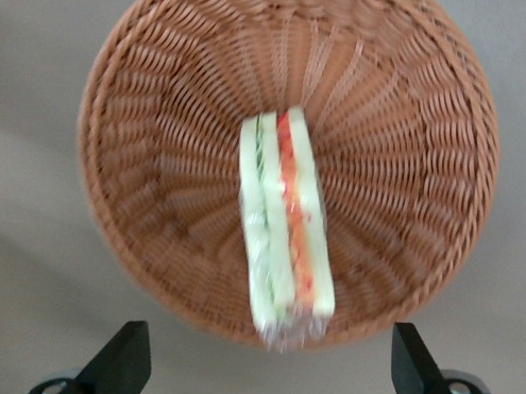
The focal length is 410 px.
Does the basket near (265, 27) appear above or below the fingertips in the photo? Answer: above
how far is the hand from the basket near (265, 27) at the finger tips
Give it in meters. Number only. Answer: 0.223
